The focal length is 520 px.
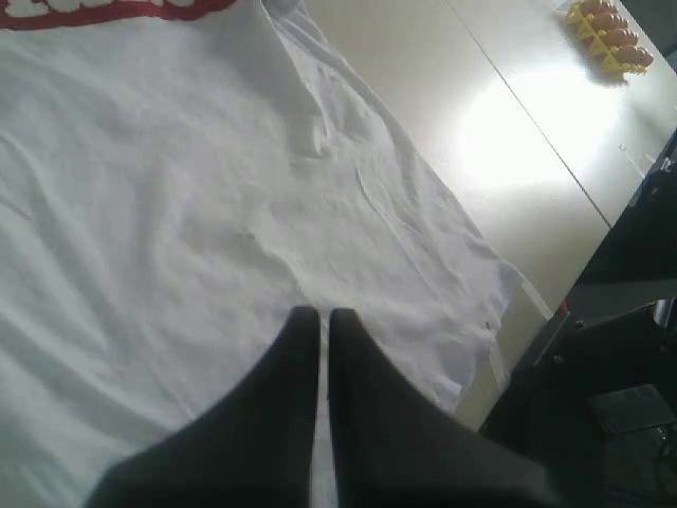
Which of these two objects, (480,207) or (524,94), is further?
(524,94)

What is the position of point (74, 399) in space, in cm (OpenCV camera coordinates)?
(-12.8, 8.3, 25.7)

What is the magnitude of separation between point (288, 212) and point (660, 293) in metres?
1.051

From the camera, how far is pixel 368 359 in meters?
0.090

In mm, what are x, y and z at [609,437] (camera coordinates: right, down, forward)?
(243, 184, 467)

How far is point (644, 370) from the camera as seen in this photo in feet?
1.397

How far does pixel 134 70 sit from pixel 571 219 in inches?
22.64

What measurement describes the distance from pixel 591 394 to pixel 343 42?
0.427m

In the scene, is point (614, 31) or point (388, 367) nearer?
point (388, 367)

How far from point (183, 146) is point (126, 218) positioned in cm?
7.6

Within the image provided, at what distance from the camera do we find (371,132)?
1.693ft

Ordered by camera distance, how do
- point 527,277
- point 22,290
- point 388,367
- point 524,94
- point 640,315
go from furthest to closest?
point 524,94 → point 527,277 → point 640,315 → point 22,290 → point 388,367

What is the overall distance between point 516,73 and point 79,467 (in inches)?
32.09

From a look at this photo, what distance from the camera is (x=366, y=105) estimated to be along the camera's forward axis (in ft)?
1.762

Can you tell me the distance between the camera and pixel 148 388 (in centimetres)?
28.0

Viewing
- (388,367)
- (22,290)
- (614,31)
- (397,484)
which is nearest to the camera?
(397,484)

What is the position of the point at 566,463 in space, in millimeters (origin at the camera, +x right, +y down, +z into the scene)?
(189, 191, 432)

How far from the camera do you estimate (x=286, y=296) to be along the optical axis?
1.189 ft

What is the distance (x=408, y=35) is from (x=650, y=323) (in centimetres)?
44.6

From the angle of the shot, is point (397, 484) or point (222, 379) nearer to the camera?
point (397, 484)

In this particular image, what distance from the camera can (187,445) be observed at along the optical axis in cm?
6.1

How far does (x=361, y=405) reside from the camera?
0.242 feet

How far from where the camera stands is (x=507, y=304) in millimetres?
508
